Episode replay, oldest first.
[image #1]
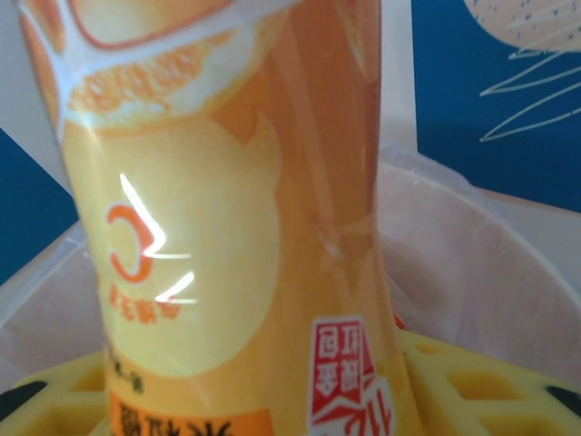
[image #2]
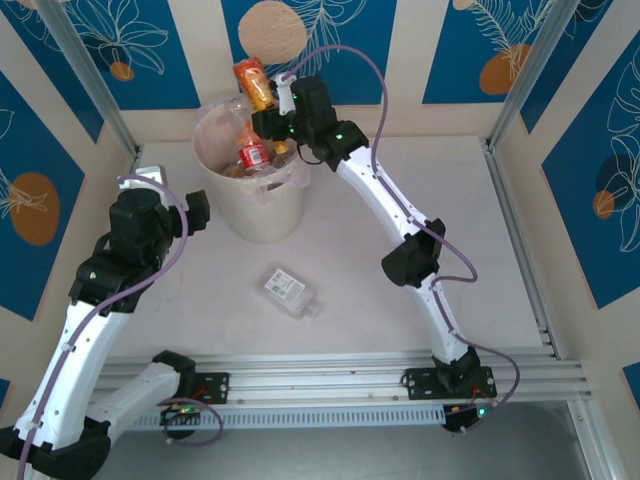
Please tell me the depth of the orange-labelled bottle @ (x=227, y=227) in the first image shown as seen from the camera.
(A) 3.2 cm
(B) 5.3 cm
(B)
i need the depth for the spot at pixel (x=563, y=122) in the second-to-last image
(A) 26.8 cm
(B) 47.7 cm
(A)
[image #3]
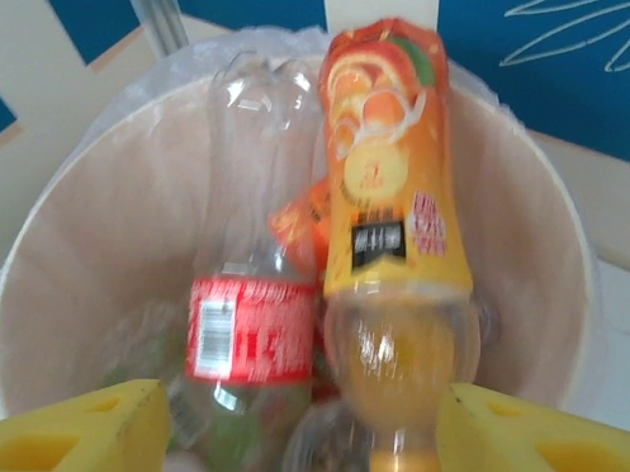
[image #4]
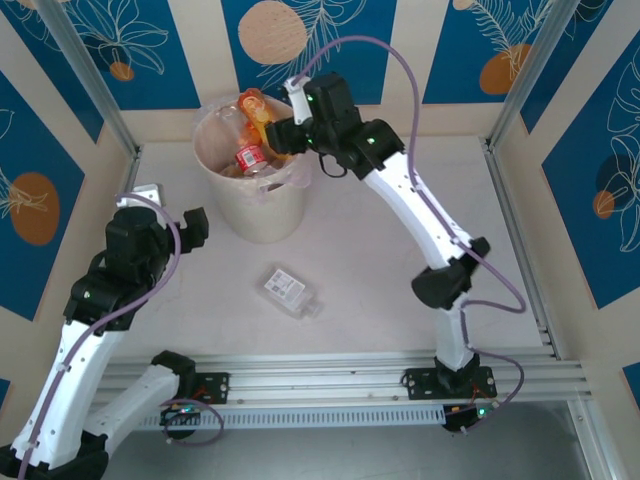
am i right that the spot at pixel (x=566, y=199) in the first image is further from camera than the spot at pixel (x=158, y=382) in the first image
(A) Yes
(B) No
(A)
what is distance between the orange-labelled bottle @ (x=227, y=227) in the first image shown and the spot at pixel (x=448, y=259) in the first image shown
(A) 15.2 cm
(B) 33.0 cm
(A)
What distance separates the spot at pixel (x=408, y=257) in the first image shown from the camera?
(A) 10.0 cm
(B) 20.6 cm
(B)
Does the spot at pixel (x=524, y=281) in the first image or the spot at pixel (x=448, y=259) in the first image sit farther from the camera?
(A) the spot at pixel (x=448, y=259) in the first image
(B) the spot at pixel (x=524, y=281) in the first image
(A)
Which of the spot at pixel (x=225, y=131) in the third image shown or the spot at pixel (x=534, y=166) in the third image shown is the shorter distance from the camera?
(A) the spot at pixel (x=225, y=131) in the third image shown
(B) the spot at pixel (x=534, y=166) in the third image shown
(B)
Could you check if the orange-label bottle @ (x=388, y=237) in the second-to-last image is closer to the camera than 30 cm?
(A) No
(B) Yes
(B)
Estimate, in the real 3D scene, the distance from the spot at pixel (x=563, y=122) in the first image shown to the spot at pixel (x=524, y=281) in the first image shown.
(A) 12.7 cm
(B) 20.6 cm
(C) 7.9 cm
(B)
